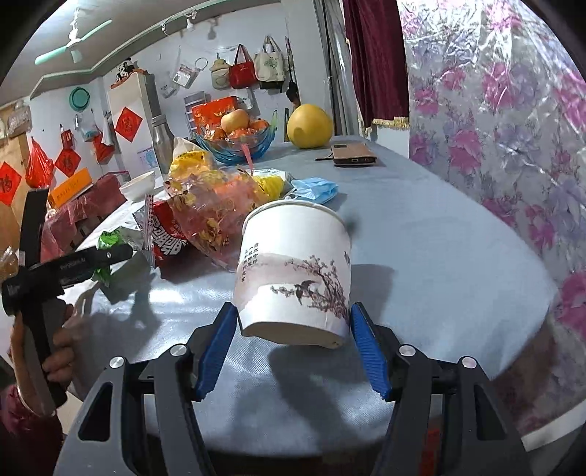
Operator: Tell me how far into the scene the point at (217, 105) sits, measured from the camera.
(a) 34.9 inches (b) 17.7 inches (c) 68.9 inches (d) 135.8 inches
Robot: c
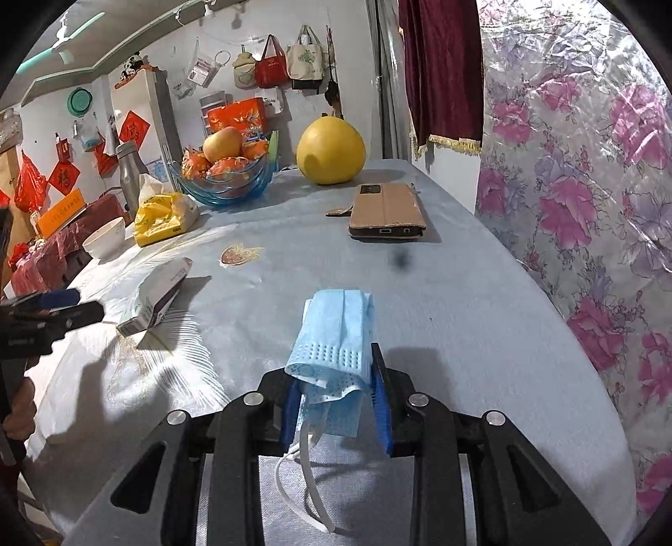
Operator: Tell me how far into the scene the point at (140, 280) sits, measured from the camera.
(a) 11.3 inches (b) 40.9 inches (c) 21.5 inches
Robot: a
